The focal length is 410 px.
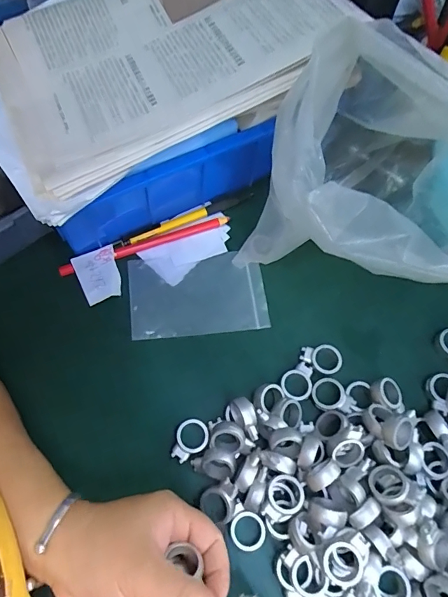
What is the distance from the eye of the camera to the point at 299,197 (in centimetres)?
25.8

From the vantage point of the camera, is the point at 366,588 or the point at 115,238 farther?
the point at 115,238

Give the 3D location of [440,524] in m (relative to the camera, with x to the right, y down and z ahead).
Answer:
(0.152, 0.160, 0.301)

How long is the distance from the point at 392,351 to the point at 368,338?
2.3 cm

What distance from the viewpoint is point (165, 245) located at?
399 mm

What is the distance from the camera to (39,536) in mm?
236

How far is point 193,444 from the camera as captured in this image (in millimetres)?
324

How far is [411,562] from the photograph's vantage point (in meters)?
0.295

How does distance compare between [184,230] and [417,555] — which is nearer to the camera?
[417,555]

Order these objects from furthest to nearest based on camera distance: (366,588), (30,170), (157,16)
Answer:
(157,16) > (30,170) > (366,588)

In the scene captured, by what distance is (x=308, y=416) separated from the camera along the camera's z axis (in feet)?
1.125

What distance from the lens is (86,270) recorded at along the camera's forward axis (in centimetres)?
37.6

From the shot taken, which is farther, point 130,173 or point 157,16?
point 157,16

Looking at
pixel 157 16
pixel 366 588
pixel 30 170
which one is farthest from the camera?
pixel 157 16

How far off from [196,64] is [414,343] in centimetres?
30.5

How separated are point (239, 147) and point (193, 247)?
0.330ft

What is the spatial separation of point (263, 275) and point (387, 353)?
0.130m

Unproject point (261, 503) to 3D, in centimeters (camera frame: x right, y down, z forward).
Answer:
(2.6, 14.6, 29.5)

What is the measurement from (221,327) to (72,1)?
34.0 cm

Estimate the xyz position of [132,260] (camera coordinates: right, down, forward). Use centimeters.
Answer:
(-8.9, -3.7, 38.9)

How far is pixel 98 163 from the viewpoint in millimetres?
299

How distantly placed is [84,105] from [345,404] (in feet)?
1.057

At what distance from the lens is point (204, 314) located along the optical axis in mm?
375
